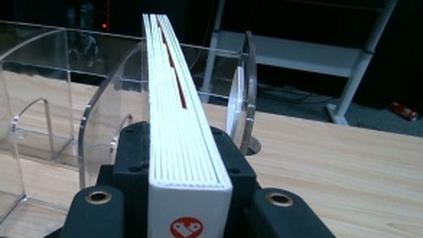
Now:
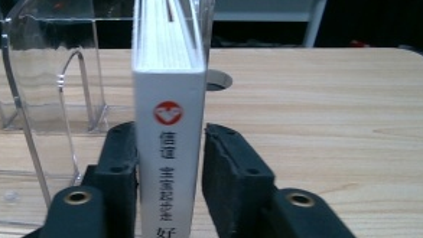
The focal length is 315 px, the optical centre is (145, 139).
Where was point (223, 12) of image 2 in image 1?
[264, 56]
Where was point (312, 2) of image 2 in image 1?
[356, 59]
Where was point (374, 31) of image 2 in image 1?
[418, 96]
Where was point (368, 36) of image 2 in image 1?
[411, 99]
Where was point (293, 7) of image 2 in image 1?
[335, 62]
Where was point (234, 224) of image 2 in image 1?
on the gripper
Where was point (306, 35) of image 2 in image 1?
[345, 91]
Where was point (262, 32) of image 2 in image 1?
[299, 80]
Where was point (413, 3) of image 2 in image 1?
out of view
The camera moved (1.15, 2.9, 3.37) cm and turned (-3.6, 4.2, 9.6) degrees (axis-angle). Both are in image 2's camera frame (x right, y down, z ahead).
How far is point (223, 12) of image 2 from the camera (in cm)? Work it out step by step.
In image 1: (264, 56)
Lens distortion: small
With the camera's turn undone = (264, 56) rotated by (3.6, -4.2, -9.6) degrees = (224, 20)
Disparity in y = 20 - 12 = 8 px, too small to triangulate
Depth ≈ 163.2 cm
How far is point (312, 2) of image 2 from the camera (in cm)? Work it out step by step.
In image 1: (356, 59)
Lens distortion: small
With the camera's turn undone = (356, 59) rotated by (3.6, -4.2, -9.6) degrees = (311, 10)
Disparity in y = 10 - 2 = 8 px, too small to triangulate
Depth ≈ 154.7 cm
